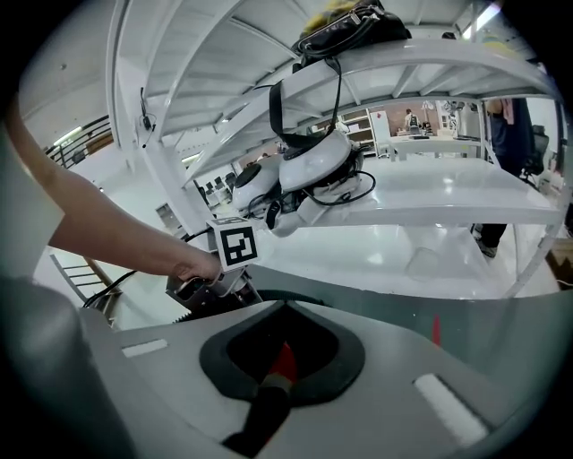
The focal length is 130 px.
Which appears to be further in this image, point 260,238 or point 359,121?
point 359,121

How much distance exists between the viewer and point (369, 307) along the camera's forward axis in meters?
0.429

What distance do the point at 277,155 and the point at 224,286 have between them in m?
0.767

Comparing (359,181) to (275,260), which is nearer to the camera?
(359,181)

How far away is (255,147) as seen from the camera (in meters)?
0.999

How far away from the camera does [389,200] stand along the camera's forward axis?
33.1 cm

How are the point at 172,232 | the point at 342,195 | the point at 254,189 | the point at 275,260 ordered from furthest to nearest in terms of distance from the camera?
the point at 172,232 → the point at 275,260 → the point at 254,189 → the point at 342,195

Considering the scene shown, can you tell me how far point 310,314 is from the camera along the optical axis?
8.3 centimetres

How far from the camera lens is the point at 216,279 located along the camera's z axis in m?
0.166

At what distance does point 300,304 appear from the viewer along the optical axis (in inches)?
3.84

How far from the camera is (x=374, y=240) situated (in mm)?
814

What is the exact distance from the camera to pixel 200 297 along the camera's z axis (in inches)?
6.33

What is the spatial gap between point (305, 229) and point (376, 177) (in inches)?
31.94

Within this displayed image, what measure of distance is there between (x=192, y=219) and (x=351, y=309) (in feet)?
4.154

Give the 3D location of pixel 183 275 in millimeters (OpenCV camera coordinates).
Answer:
(-146, 60, 159)

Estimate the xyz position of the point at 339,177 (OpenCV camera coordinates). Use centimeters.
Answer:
(19.5, -20.6, 45.8)

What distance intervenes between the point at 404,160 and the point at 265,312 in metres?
0.987

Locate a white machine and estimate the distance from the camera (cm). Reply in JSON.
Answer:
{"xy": [304, 179], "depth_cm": 39.8}
